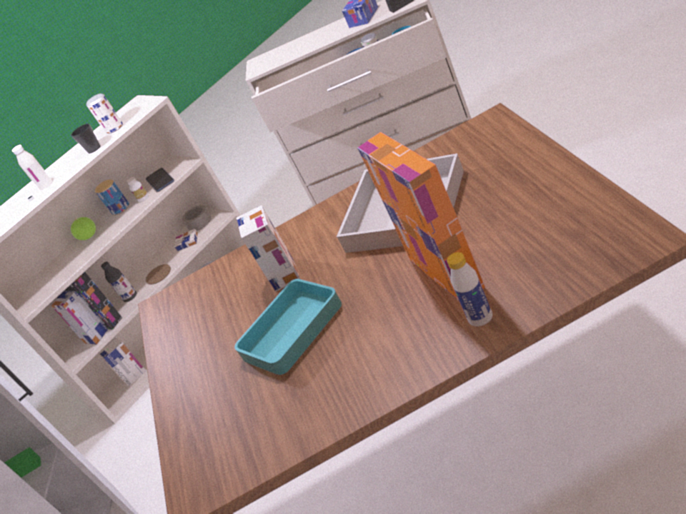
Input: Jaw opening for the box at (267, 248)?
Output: 0.07 meters
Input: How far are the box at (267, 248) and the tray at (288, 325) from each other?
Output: 0.18 meters
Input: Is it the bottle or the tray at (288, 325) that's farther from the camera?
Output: the tray
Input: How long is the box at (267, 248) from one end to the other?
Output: 0.18 meters
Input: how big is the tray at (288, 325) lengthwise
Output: 0.22 meters
